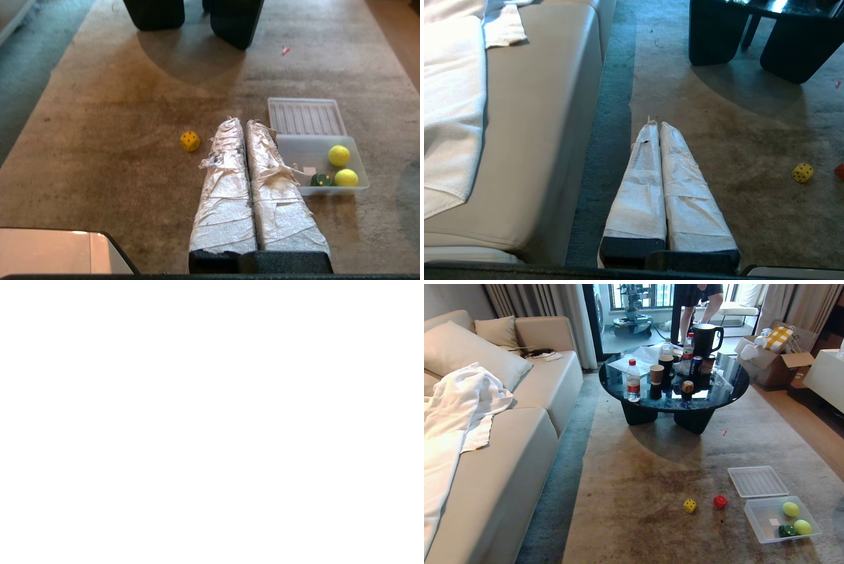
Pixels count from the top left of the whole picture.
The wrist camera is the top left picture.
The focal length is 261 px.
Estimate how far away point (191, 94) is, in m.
1.02
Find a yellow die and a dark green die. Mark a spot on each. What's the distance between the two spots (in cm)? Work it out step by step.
Yellow die: pixel (190, 141), depth ≈ 84.3 cm
Dark green die: pixel (321, 179), depth ≈ 77.1 cm
Gap across the image ≈ 41.5 cm
Depth gap = 84.3 - 77.1 = 7.2 cm
Straight-line distance = sqrt(gap across the image^2 + depth gap^2) = sqrt(41.5^2 + 7.2^2) = 42.1 cm
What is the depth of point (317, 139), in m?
0.90
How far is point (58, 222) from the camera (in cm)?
74.0
